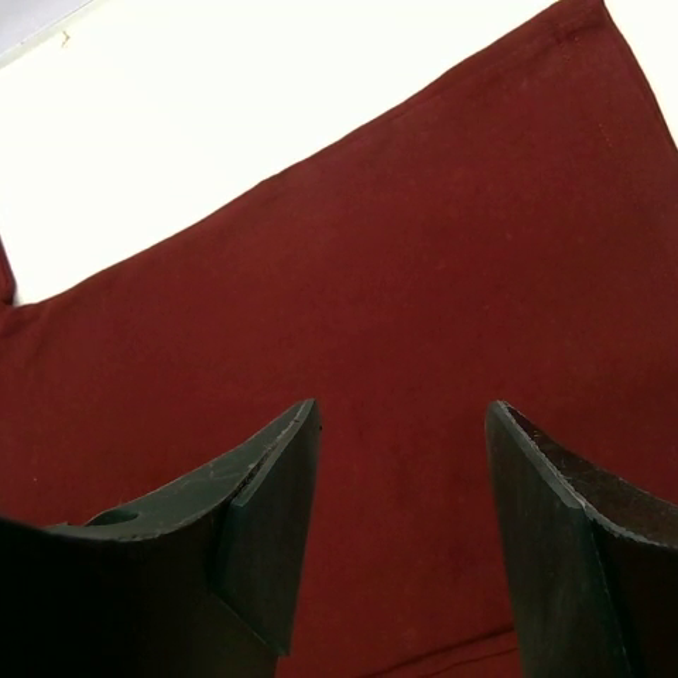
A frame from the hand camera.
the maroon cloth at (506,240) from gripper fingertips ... 12.7 centimetres
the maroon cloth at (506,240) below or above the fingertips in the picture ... above
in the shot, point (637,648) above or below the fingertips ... below
